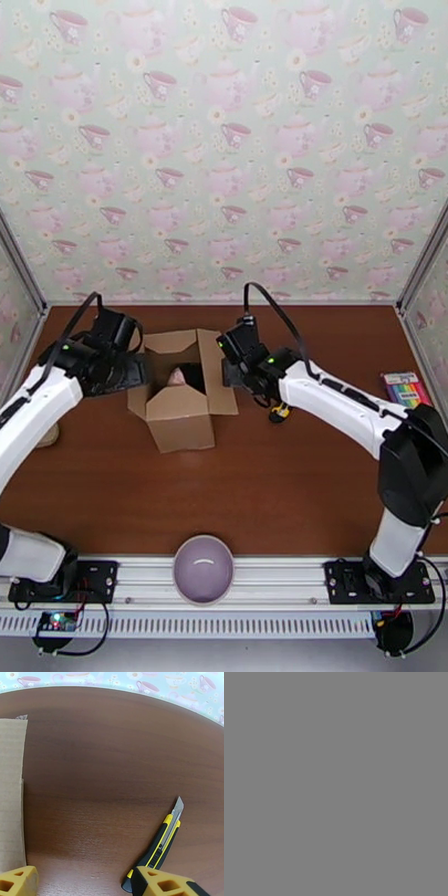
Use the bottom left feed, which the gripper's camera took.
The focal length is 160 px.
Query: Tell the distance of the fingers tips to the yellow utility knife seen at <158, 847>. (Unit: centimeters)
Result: 17.0 centimeters.
